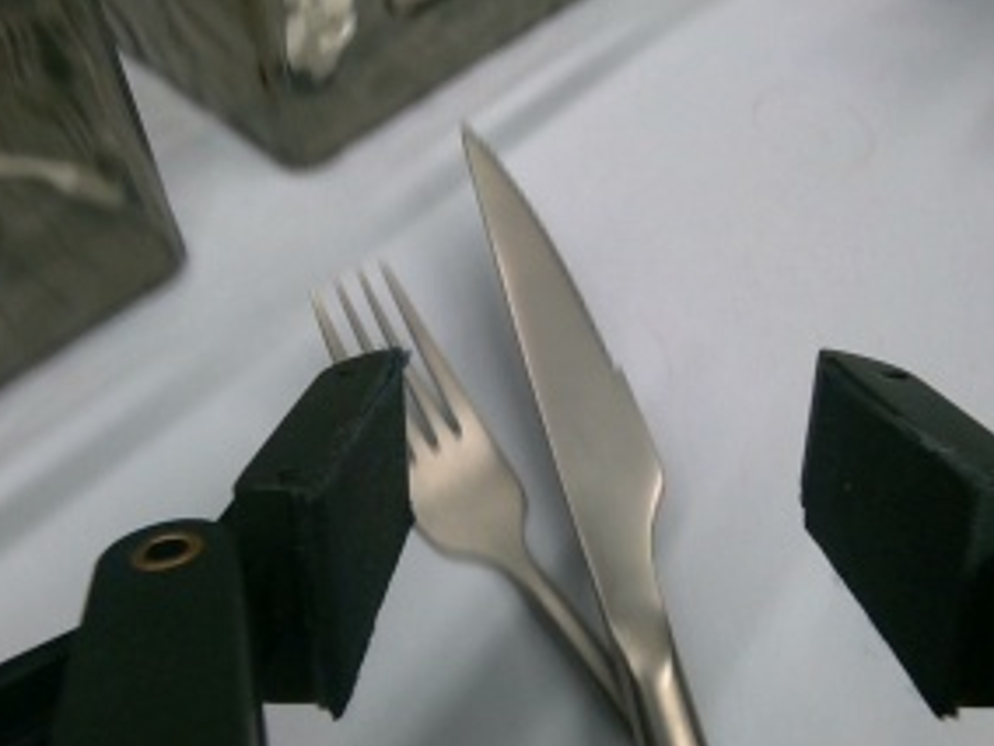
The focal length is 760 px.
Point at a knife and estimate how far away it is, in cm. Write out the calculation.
Position in the image: (607, 460)
Opposite edges: (557, 461), (648, 434)
Apparent size = sqrt((648 - 557)^2 + (461 - 434)^2) = 95 px
Real size ≈ 2.0 cm
Distance = focal length * real size / apparent size = 760 * 2.0 / 95 = 16.0 cm
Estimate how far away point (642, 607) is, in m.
0.14
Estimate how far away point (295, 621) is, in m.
0.07
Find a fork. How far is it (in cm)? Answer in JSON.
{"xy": [467, 495], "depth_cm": 15.8}
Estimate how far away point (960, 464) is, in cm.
7.1
